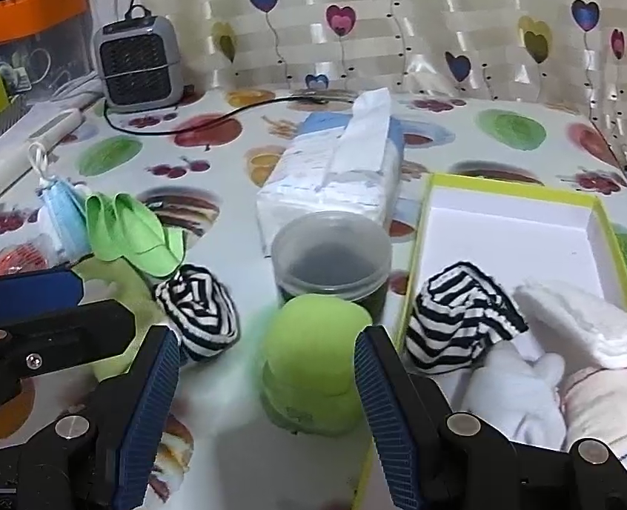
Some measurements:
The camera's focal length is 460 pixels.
> 0.5 metres: is the striped sock at (462,323) farther than that from the camera? (Y/N)
N.
> What's the distance between the white folded sock at (588,319) and pixel (579,174) (m)?
Approximately 0.273 metres.
> What is the distance between the camera and the white folded sock at (588,319) (m)?
Approximately 0.198 metres.
> So how far away from us is the yellow-green rimmed white box at (596,221) in this picture (m)?
Approximately 0.322 metres.
> Of pixel (150,120) and the green jar at (314,368), which has the smaller depth?
The green jar at (314,368).
> From the camera, how far is pixel (278,480) (m)?
Approximately 0.213 metres.
